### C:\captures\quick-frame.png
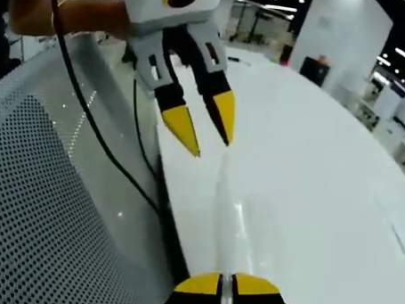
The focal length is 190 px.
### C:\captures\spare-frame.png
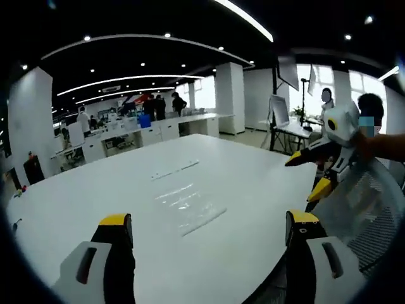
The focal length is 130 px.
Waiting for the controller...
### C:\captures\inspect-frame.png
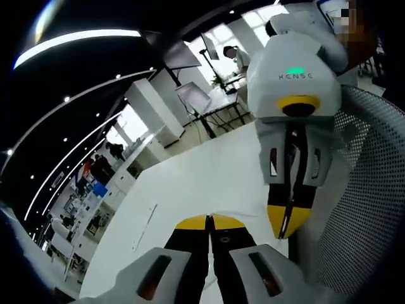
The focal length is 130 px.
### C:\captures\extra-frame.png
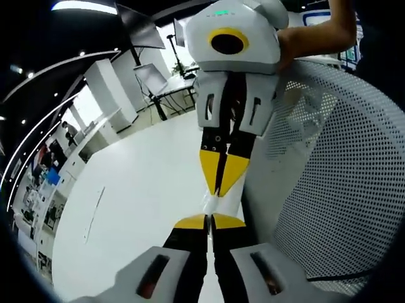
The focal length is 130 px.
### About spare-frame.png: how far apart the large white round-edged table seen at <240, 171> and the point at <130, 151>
91.0 centimetres.

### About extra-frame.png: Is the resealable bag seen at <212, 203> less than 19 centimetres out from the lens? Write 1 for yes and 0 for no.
1

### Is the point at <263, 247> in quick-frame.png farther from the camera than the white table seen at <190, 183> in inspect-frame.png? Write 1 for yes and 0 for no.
0

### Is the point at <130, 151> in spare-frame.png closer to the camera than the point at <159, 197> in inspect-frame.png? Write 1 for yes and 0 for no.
0

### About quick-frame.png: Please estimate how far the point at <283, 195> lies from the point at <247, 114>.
35.3 centimetres.

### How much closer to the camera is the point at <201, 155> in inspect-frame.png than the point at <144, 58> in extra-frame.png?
295.6 centimetres.

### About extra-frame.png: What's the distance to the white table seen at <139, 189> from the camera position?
40.1 centimetres.

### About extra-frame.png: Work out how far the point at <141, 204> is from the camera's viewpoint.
35.0 centimetres.

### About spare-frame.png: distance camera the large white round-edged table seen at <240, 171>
63.3 centimetres.

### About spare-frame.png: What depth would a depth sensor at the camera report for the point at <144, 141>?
240.1 centimetres.

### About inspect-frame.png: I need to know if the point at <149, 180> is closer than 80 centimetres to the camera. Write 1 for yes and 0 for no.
1

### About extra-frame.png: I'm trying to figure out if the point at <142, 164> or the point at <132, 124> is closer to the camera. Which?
The point at <142, 164>.

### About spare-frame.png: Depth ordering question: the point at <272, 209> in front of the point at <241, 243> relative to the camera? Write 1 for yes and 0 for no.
0

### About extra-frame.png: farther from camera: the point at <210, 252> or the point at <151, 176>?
The point at <151, 176>.

